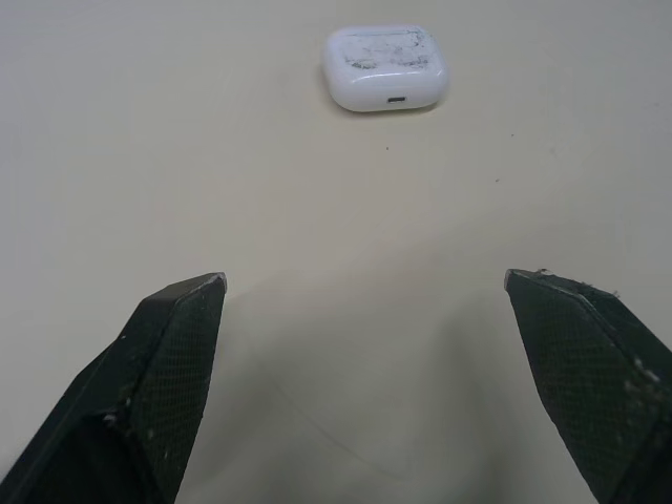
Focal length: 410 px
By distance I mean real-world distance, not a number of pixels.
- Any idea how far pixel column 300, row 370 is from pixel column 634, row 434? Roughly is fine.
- The distance is about 8cm.
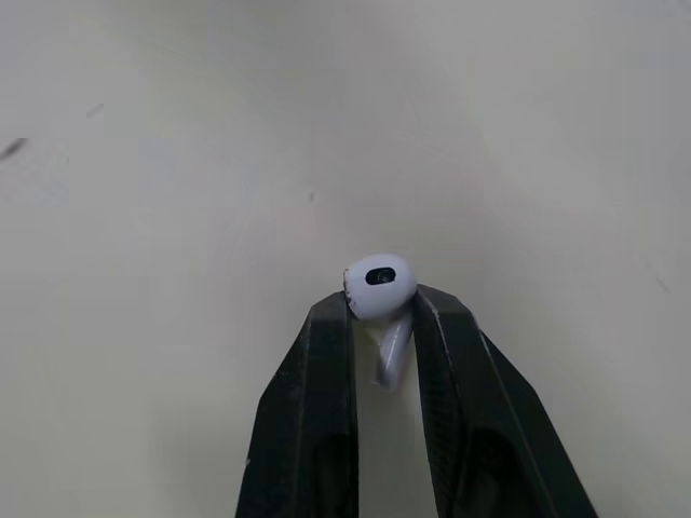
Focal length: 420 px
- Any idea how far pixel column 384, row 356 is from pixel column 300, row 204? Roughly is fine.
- The distance is about 4cm.
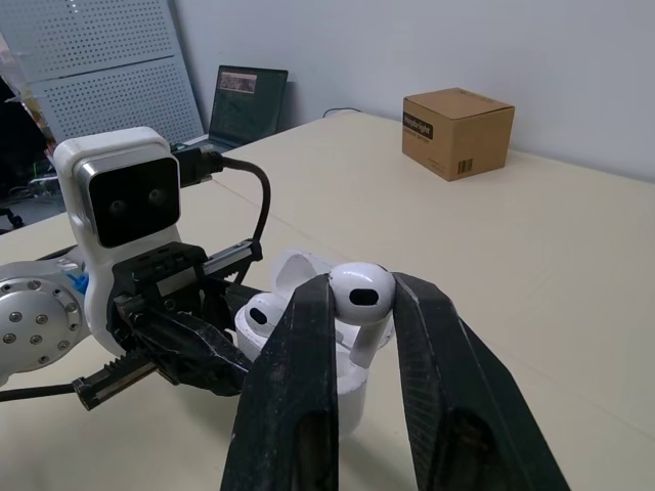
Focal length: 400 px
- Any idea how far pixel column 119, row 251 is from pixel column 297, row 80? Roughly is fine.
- The distance is about 105cm.
